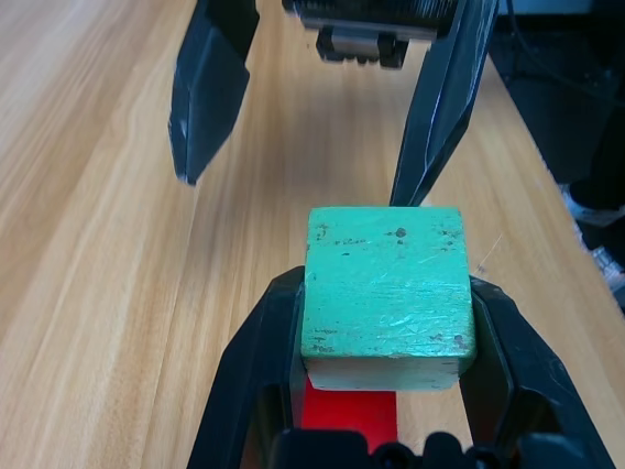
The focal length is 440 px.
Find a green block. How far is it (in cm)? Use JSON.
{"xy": [390, 324], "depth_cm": 10.5}
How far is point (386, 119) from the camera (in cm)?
34.6
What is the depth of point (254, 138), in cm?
32.4
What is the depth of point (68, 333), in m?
0.22
